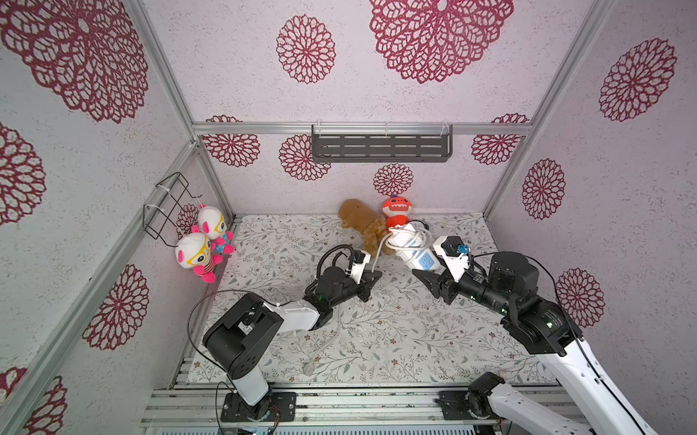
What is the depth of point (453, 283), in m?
0.54
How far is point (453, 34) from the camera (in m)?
0.75
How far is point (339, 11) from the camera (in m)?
0.71
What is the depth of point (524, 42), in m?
0.77
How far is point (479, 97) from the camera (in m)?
0.89
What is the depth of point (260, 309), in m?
0.53
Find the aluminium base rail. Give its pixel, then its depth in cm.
(414, 409), 76.7 cm
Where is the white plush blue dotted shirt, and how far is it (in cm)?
(212, 224), 96.0 cm
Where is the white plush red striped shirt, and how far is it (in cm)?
(194, 251), 86.0 cm
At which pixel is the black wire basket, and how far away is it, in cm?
(173, 190), 82.0 cm
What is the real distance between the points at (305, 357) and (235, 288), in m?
0.38
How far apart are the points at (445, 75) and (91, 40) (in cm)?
89.9
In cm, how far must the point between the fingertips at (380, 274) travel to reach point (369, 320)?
18.4
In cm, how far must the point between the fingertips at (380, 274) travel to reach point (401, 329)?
21.3
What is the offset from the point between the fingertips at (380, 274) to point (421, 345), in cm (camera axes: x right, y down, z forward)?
13.5, 23.2, 2.5
